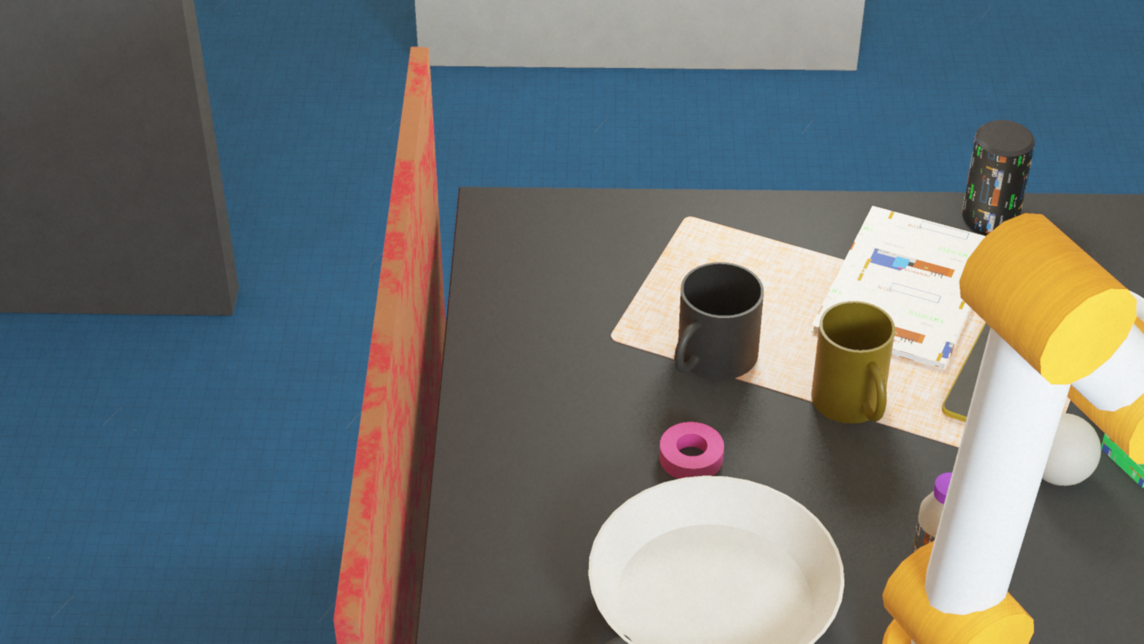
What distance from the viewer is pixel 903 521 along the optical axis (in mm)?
1954

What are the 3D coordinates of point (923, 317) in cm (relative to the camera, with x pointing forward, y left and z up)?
(215.5, -38.5, 0.5)

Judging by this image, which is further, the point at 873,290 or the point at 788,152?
the point at 788,152

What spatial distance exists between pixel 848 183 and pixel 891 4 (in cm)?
54.9

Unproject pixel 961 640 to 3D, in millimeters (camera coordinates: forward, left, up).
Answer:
(1696, -336, -274)

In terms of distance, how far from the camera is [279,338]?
3034 mm

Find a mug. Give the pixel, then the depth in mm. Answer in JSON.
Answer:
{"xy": [718, 335], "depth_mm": 2052}

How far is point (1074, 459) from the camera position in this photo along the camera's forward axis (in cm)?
193.8

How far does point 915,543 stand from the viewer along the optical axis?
187.5 cm

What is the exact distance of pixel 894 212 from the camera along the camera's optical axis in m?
2.286

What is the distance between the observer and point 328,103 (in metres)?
3.474

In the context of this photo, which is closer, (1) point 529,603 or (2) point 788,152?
(1) point 529,603

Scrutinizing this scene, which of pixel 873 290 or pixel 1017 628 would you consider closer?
pixel 1017 628

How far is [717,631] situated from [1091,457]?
41.9 cm

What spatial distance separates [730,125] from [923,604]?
5.898 feet

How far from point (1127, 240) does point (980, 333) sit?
255mm

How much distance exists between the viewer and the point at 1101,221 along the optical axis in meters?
2.290

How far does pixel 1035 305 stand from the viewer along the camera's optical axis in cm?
146.5
